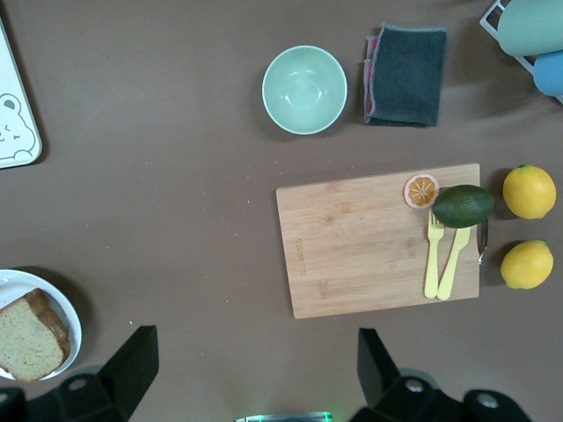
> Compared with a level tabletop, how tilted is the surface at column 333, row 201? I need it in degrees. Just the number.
0
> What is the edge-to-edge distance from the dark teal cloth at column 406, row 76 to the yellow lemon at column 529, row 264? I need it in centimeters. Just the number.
24
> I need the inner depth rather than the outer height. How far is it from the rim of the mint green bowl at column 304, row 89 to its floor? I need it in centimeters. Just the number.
4
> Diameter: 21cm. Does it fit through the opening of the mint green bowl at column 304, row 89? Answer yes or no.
No
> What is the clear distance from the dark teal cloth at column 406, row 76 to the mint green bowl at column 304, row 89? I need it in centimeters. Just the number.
4
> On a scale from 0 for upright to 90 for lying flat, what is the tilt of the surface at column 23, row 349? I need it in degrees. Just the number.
80
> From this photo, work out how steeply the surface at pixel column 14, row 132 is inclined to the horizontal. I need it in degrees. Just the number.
1
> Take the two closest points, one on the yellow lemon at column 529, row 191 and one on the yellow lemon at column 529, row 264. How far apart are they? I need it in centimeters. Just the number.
4
